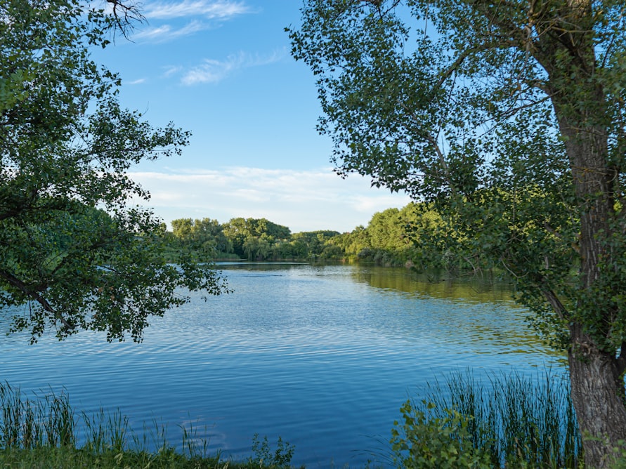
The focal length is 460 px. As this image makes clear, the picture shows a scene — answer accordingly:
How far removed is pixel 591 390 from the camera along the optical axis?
9489 millimetres

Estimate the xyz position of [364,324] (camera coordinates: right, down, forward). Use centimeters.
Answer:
(364, 641, 3306)

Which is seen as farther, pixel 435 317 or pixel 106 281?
pixel 435 317

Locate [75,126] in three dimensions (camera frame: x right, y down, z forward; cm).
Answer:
(-579, -265, 1125)

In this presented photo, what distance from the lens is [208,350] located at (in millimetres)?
24718

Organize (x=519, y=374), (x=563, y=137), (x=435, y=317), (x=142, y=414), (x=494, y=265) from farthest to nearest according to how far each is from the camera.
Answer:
(x=435, y=317)
(x=519, y=374)
(x=142, y=414)
(x=494, y=265)
(x=563, y=137)

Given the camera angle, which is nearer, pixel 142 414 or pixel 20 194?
pixel 20 194

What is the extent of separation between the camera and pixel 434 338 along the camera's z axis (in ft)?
90.3

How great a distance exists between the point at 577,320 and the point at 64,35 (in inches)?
485

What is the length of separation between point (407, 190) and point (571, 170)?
3.51 m

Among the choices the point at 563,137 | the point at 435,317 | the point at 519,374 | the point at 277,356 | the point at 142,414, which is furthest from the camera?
the point at 435,317

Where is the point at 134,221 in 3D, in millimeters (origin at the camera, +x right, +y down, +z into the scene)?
(-4763, -347, 12331)

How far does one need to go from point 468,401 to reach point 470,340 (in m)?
14.9

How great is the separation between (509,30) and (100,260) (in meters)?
11.0

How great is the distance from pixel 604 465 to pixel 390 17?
10.7 m

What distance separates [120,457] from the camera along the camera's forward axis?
8.21 m

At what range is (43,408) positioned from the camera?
14.7 meters

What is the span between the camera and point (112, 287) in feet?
36.9

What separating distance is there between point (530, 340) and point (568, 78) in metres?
21.3

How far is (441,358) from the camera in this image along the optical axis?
74.7ft

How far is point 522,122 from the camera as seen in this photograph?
10.3m

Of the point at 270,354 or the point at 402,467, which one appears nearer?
the point at 402,467

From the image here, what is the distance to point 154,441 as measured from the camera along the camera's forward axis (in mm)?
11382
